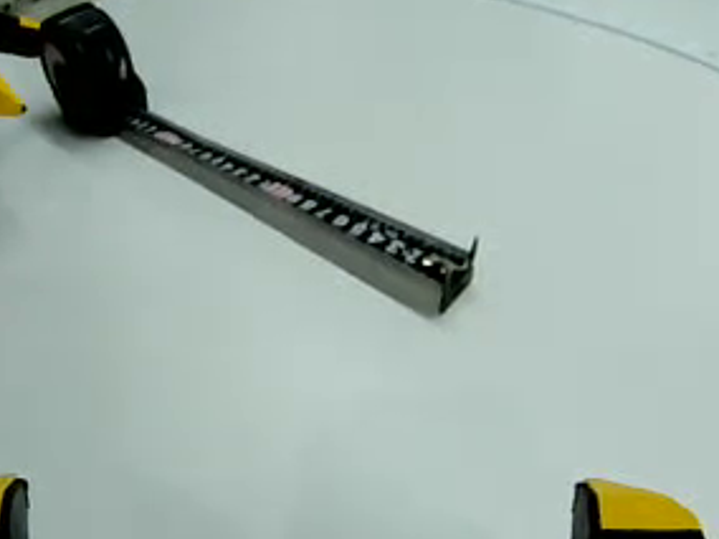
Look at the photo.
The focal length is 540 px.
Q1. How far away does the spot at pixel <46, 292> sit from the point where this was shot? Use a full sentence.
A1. The distance between the camera and the spot at pixel <46, 292> comes out to 217 mm.

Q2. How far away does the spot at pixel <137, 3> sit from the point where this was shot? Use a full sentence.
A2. The camera is separated from the spot at pixel <137, 3> by 542 mm.

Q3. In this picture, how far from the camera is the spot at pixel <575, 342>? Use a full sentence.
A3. The distance between the camera and the spot at pixel <575, 342> comes out to 193 mm.

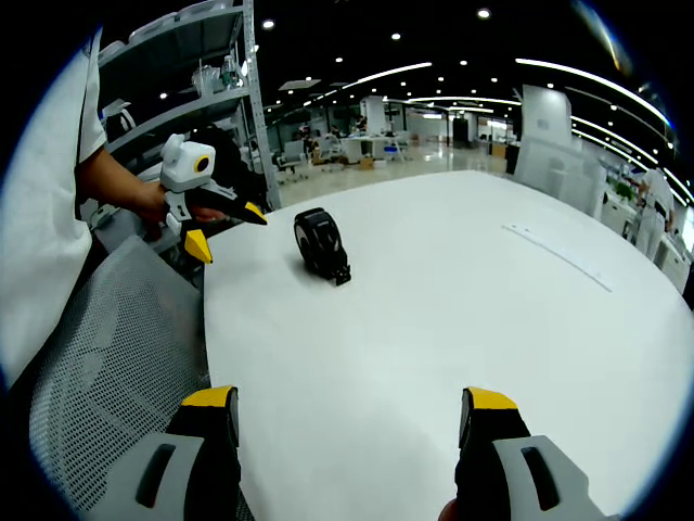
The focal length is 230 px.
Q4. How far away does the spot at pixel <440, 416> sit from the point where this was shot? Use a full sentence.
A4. The distance between the camera and the spot at pixel <440, 416> comes out to 147 mm.

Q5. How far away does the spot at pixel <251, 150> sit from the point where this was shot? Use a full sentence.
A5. The camera is separated from the spot at pixel <251, 150> by 1073 mm.

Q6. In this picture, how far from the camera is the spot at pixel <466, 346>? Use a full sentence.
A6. The distance between the camera and the spot at pixel <466, 346> comes out to 195 mm.

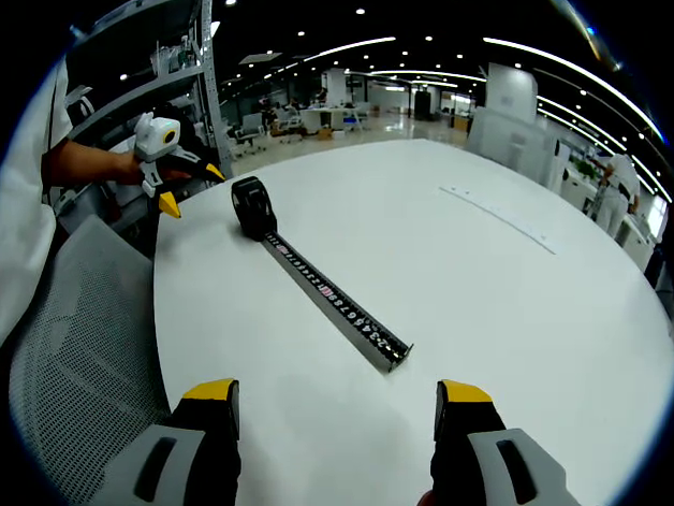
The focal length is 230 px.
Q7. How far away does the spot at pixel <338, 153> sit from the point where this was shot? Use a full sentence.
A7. The distance between the camera and the spot at pixel <338, 153> comes out to 671 mm.

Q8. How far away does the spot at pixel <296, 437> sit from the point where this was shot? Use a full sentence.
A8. The camera is separated from the spot at pixel <296, 437> by 124 mm.

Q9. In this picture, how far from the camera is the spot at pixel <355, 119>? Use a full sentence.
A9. The distance between the camera and the spot at pixel <355, 119> comes out to 4440 mm.

